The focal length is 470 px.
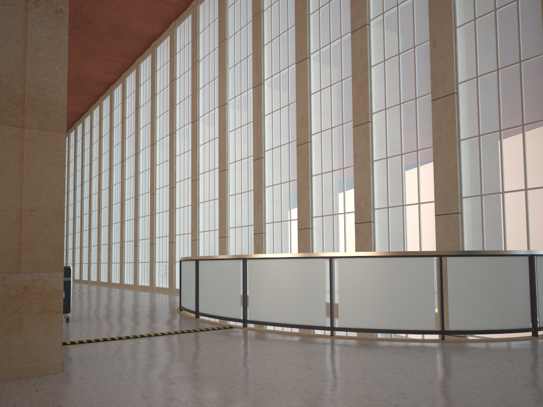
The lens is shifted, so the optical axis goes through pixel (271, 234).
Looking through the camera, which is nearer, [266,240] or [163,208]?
[266,240]

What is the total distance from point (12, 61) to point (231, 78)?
61.4 feet

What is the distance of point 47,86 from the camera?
6.92 meters

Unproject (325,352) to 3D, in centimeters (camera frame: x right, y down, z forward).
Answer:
(93, 205, 812)

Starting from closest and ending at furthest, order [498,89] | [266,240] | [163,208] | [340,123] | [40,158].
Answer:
[40,158] < [498,89] < [340,123] < [266,240] < [163,208]

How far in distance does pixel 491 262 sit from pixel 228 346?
5430mm

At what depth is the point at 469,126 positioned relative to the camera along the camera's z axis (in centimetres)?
1338

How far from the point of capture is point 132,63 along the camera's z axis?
121ft

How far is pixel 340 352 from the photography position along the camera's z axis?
8162 mm

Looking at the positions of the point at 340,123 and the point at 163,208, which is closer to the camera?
the point at 340,123

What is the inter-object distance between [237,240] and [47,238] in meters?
16.8

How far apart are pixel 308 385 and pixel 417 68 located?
480 inches

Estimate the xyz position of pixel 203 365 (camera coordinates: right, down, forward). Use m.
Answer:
(-1.03, 2.01, 7.16)

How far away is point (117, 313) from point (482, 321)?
35.4 ft

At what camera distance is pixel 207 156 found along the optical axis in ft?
86.9

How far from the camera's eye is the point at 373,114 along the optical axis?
53.7ft

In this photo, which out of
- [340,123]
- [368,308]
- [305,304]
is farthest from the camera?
[340,123]

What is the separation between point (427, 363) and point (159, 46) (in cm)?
3137

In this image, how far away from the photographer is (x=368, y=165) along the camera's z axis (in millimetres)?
16296

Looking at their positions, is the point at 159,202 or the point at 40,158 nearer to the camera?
the point at 40,158

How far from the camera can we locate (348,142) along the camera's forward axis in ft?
56.9

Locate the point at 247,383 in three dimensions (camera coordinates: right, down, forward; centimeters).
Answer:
(-31, 194, 609)

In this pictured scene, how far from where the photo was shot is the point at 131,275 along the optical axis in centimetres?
3614
